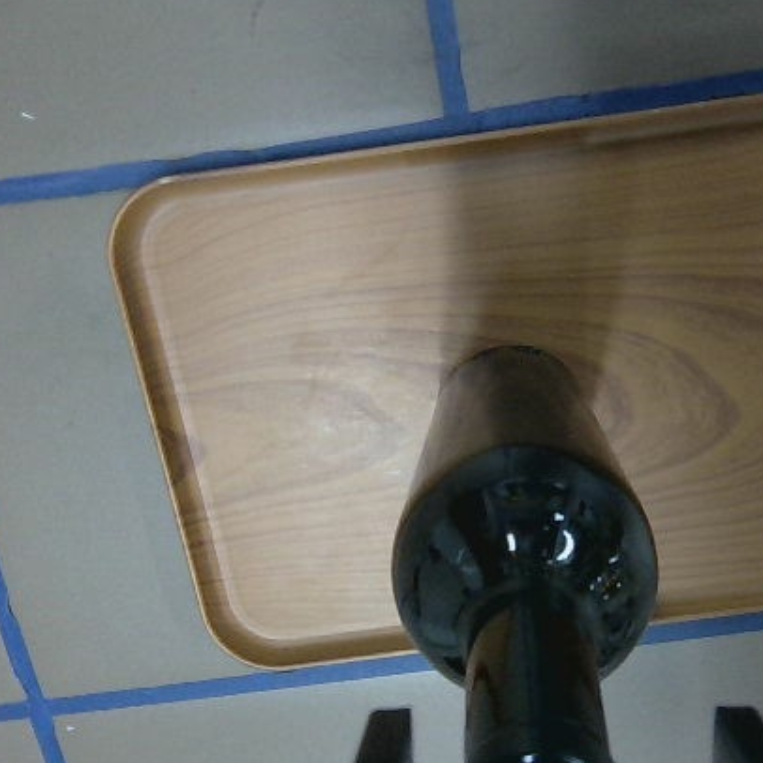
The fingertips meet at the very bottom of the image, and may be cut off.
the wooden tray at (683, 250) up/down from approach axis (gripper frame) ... 11.5 cm up.
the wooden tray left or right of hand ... Right.
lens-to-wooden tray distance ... 35.9 cm.
